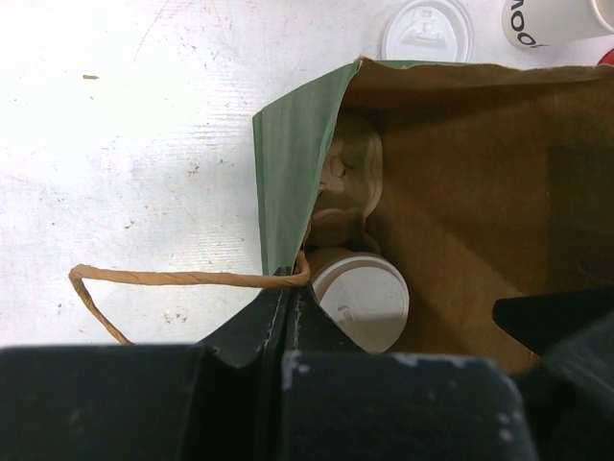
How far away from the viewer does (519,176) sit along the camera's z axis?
8.57 inches

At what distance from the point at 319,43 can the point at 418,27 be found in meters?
0.101

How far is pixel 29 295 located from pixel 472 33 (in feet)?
1.636

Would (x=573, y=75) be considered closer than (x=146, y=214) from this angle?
Yes

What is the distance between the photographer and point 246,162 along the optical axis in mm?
365

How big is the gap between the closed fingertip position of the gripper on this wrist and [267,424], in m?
0.090

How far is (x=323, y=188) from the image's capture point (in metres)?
0.361

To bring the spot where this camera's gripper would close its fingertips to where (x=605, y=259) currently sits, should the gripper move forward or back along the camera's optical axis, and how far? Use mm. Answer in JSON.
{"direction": "forward", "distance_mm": 26}

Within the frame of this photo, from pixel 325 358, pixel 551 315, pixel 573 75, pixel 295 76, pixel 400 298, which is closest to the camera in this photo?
pixel 325 358

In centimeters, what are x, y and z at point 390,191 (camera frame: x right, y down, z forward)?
(7.9, -4.0, 34.8)

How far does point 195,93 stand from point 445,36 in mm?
254

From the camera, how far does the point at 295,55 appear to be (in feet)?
1.161

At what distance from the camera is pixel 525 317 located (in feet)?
0.618

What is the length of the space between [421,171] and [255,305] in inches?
9.29

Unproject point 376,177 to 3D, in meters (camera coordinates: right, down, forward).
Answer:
(0.068, -0.055, 0.359)

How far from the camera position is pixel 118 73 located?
322 millimetres

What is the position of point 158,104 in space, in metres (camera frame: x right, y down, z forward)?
(-0.131, -0.117, 0.335)

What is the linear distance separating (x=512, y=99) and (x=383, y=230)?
17.8 centimetres

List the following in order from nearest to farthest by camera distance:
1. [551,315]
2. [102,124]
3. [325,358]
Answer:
[325,358]
[551,315]
[102,124]

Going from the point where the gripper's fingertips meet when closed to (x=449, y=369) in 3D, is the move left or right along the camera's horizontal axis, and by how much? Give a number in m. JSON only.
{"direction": "right", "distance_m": 0.017}

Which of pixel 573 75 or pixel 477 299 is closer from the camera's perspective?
pixel 573 75

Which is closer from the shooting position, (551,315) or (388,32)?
(551,315)

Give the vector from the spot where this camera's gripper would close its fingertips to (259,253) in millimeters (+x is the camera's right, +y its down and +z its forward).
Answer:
(-42, 2, 240)

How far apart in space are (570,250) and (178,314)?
1.097 feet

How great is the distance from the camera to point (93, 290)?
1.171ft

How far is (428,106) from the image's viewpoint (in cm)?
26.2

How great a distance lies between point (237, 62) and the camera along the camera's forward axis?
1.126ft
